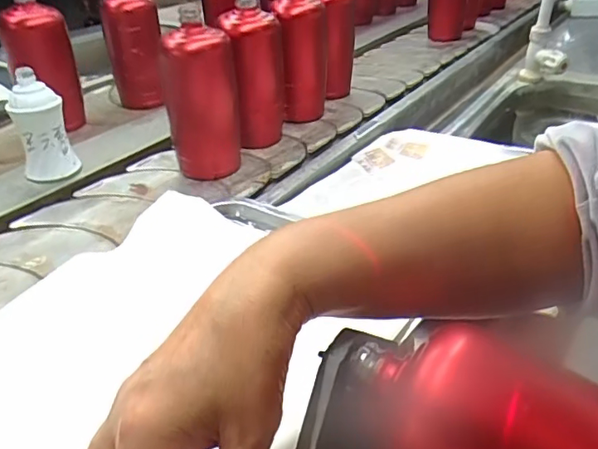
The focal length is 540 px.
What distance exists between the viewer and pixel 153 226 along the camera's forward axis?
1.623 ft

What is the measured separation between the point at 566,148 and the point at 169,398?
23.1cm

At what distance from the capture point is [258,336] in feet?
0.728

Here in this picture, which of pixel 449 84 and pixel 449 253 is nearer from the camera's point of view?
pixel 449 253

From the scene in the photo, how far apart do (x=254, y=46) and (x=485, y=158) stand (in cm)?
34.2

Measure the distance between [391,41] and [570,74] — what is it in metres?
0.390

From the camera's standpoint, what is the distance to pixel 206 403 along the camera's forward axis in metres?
0.214

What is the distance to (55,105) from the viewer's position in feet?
2.067

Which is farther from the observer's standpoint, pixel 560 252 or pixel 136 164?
pixel 136 164

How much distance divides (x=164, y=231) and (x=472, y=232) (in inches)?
12.29

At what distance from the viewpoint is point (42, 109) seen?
2.051 ft

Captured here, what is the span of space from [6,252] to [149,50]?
1.413 feet

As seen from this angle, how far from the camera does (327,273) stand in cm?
24.0

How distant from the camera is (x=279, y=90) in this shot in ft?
2.555

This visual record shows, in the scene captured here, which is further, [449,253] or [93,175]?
[93,175]

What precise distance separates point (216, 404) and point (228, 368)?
0.015 m

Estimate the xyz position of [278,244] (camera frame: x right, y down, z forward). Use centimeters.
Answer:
(-0.9, 0.9, 24.3)

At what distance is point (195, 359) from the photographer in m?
0.218

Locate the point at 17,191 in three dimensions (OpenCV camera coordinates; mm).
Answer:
(-319, -38, 632)

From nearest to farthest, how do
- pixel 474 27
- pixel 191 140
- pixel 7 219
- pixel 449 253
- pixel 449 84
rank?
pixel 449 253, pixel 7 219, pixel 191 140, pixel 449 84, pixel 474 27

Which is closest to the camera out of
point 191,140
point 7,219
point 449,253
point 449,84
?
point 449,253

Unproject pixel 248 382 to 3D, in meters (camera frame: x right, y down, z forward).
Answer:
(-0.020, 0.063, 0.218)

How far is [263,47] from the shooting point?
69.3cm
